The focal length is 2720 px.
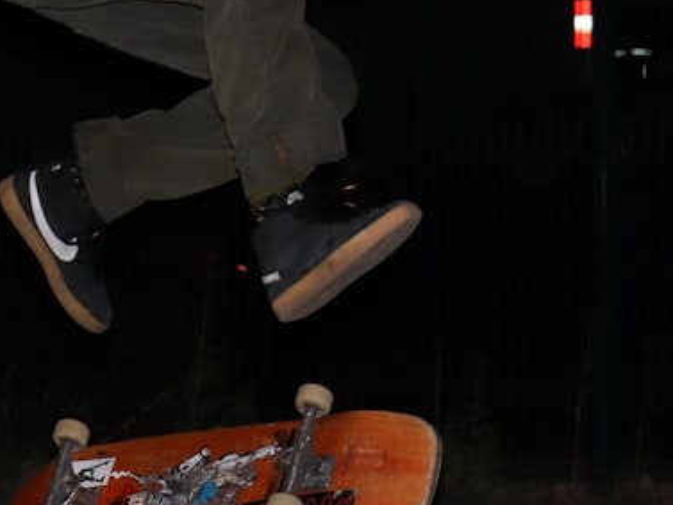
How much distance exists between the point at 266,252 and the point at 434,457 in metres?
1.01

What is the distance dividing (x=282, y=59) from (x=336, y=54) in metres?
0.31

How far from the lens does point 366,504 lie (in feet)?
20.3

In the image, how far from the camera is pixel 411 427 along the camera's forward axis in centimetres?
632

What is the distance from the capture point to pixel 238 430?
6989mm

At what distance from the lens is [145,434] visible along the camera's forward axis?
12.0m

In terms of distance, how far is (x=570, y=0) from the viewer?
11.9 metres

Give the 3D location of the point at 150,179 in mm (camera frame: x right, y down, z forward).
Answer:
(-391, -154, 5744)

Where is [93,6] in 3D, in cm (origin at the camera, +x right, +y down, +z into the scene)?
(-49, -49, 548)

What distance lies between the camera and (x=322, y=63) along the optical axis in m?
5.41

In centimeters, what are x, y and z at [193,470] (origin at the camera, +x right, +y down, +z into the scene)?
(-36, 54, 676)

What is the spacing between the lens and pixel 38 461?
1172cm

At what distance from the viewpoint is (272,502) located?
6.01 metres

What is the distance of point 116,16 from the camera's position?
221 inches
